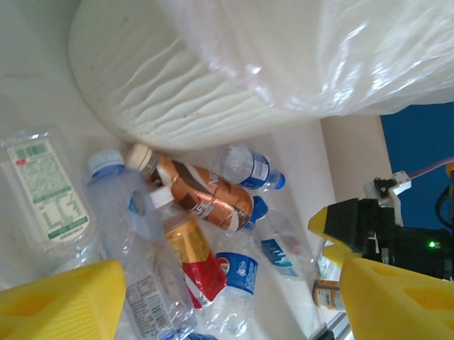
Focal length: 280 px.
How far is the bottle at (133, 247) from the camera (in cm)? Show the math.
Physical span ≈ 4.9 cm
Opposite edges: (107, 256), (163, 237)
Apparent span = √((163 - 107)² + (256 - 237)²) = 59 px
Distance = focal length × physical span / apparent span = 280 × 4.9 / 59 = 23.3 cm
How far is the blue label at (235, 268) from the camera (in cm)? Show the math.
Physical span ≈ 3.8 cm
Opposite edges: (231, 286), (239, 254)
Apparent span = √((239 - 231)² + (286 - 254)²) = 33 px
Distance = focal length × physical span / apparent span = 280 × 3.8 / 33 = 32.2 cm
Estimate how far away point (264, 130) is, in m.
0.25
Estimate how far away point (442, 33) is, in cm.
12.0
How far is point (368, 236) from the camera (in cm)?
31.9
